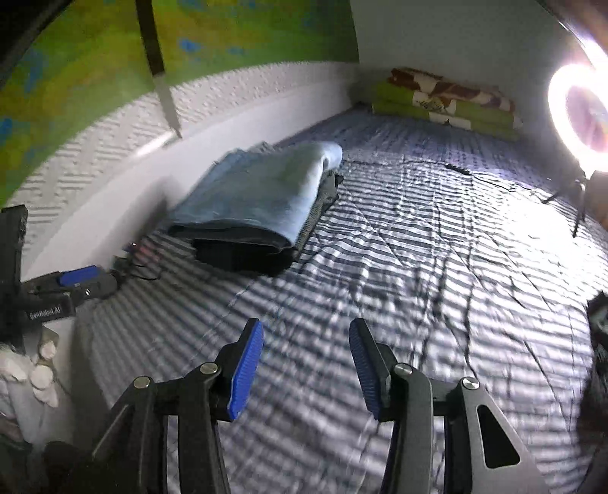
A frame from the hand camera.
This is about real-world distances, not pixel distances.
Q: I'd like to know the distance between the point at 205,311 and the point at 380,307. A rough figure will do.
A: 26 centimeters
Q: I'd like to know the distance between the point at 426,192 and the point at 132,292. A rough figure will do.
A: 68 centimeters
Q: I'd like to know the distance between the point at 322,374 and the point at 139,174. A rough figure will do.
A: 64 centimeters
